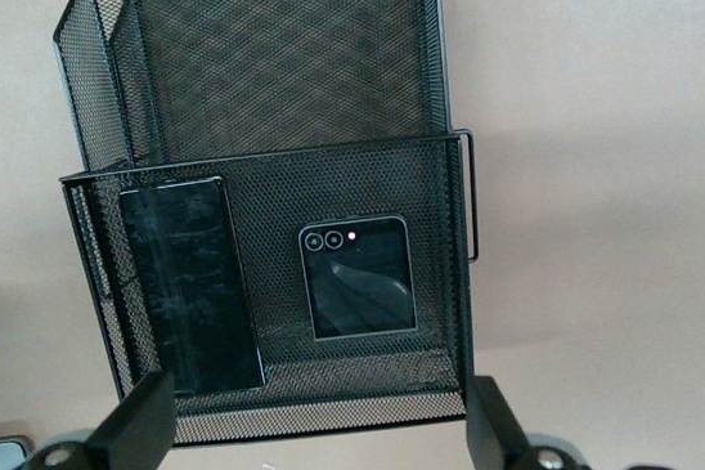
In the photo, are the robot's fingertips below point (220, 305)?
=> yes
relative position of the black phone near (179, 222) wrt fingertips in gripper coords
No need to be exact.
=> 4 inches to the left / 1 inch up / 7 inches forward
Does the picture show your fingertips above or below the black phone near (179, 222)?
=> below
